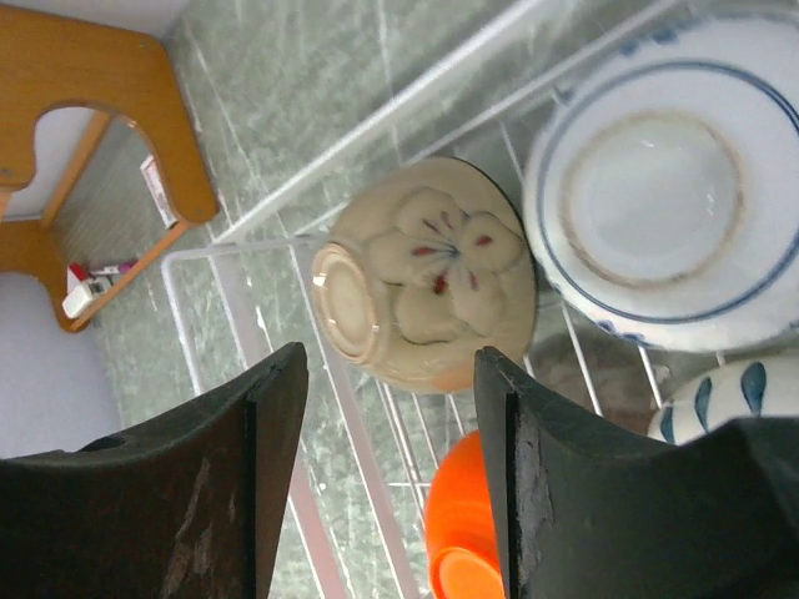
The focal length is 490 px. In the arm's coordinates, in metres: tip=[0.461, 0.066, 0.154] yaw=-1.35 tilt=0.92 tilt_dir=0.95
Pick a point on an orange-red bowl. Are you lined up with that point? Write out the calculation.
Orange-red bowl: pixel (468, 538)
Spot straight below the gripper: (488, 316)
Gap right in the image ~ -0.003 m
Gap up in the image ~ -0.101 m
Image right, in the arm's axes = (cos(yaw), sin(yaw)) = (cos(-1.35), sin(-1.35)) = (0.219, -0.976)
Image up, in the arm's axes = (-sin(yaw), cos(yaw)) = (0.976, 0.219)
Move = gap right * image right + gap up * image up = -0.003 * (0.219, -0.976) + (-0.101) * (0.976, 0.219) = (-0.099, -0.019) m
Target = tip + move = (0.461, 0.066) + (-0.099, -0.019) = (0.362, 0.047) m
Distance to move = sqrt((-0.099)**2 + (-0.019)**2) = 0.101 m
Lined up (within 0.02 m)? 0.101 >= 0.02, so no
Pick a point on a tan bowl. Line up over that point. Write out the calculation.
Tan bowl: pixel (425, 276)
Spot straight below the gripper: (488, 316)
Gap right in the image ~ -0.019 m
Gap up in the image ~ 0.015 m
Image right, in the arm's axes = (cos(yaw), sin(yaw)) = (cos(-1.35), sin(-1.35)) = (0.219, -0.976)
Image up, in the arm's axes = (-sin(yaw), cos(yaw)) = (0.976, 0.219)
Move = gap right * image right + gap up * image up = -0.019 * (0.219, -0.976) + 0.015 * (0.976, 0.219) = (0.010, 0.022) m
Target = tip + move = (0.461, 0.066) + (0.010, 0.022) = (0.471, 0.088) m
Distance to move = sqrt(0.010**2 + 0.022**2) = 0.024 m
Lined up to begin with (within 0.02 m)? 0.024 >= 0.02, so no
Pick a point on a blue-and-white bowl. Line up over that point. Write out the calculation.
Blue-and-white bowl: pixel (662, 238)
Spot straight below the gripper: (488, 316)
Gap right in the image ~ 0.059 m
Gap up in the image ~ 0.036 m
Image right, in the arm's axes = (cos(yaw), sin(yaw)) = (cos(-1.35), sin(-1.35)) = (0.219, -0.976)
Image up, in the arm's axes = (-sin(yaw), cos(yaw)) = (0.976, 0.219)
Move = gap right * image right + gap up * image up = 0.059 * (0.219, -0.976) + 0.036 * (0.976, 0.219) = (0.048, -0.050) m
Target = tip + move = (0.461, 0.066) + (0.048, -0.050) = (0.509, 0.016) m
Distance to move = sqrt(0.048**2 + (-0.050)**2) = 0.069 m
Lined up to begin with (within 0.02 m)? 0.069 >= 0.02, so no
